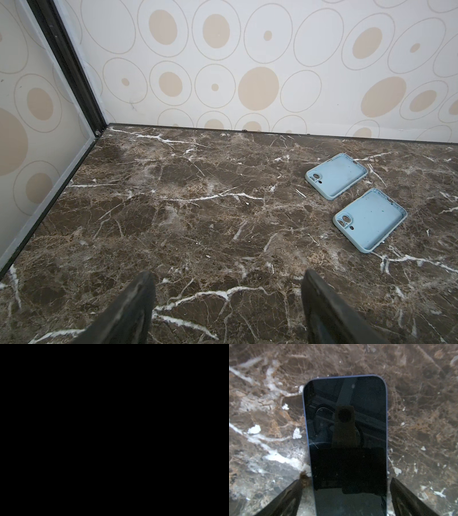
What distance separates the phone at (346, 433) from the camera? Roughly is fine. 9 cm
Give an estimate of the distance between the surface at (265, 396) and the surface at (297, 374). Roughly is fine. 3 cm
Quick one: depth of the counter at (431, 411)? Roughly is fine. 9 cm
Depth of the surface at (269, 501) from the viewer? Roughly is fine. 10 cm
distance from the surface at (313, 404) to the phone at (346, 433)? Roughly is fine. 4 cm
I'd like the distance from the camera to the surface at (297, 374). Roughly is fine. 9 cm
